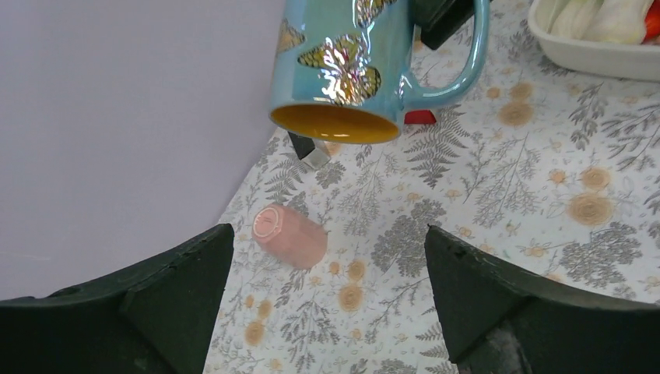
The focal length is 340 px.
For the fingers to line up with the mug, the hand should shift 0.4 inches to the right.
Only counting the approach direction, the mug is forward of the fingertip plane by 2.9 inches.
